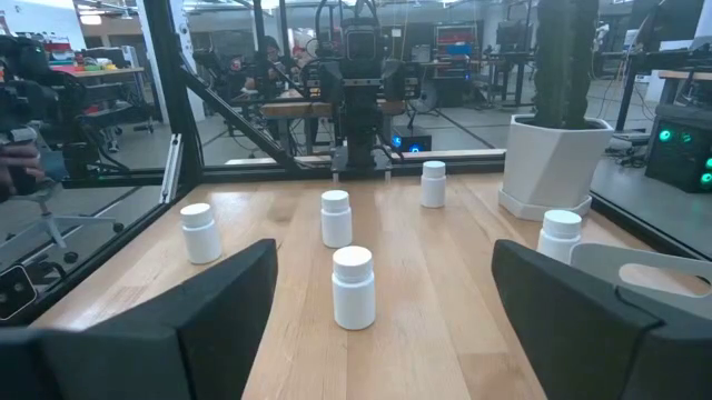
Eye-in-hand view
Give the end-effector-frame move to the bottle at pixel [352, 277], all three parts. Use centimetres. Positive means right and down and forward. -> (-1.3, +12.3, +18.2)
How much does the wrist need to advance for the fingertips to be even with the white cap at pixel [562, 221]? Use centimetres. -> 25.5
Measure the sideways offset of the white cap at pixel [562, 221] from the jaws. Use centimetres. Use signs: + is right. -> +21.1
